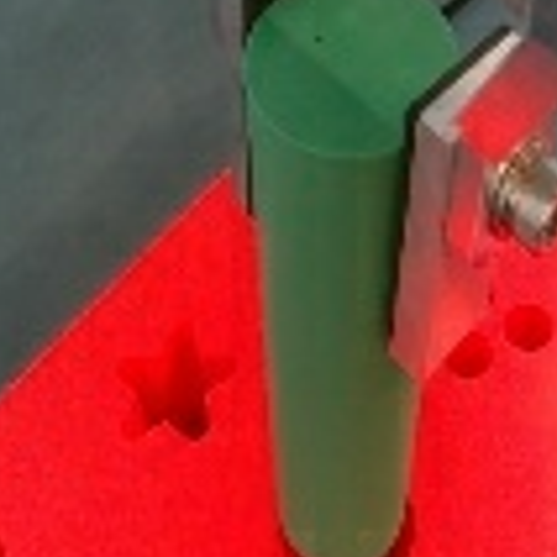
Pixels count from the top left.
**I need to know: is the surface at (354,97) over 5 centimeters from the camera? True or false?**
True

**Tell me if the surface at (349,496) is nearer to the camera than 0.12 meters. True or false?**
False

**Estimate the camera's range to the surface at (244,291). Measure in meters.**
Depth: 0.268 meters.

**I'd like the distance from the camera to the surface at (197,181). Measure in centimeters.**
It's roughly 35.4 centimeters from the lens.

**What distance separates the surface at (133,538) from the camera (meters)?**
Somewhere near 0.219 meters.

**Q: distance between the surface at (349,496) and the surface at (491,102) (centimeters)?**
It's about 7.7 centimeters.

